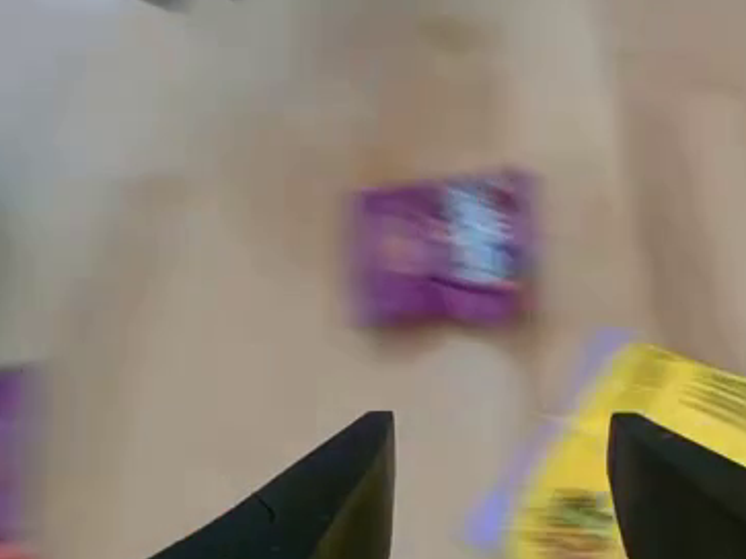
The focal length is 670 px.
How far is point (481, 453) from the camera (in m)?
0.215
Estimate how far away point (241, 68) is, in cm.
34.8
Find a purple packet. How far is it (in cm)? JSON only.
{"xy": [444, 229], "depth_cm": 25.8}
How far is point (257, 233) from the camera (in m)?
0.284
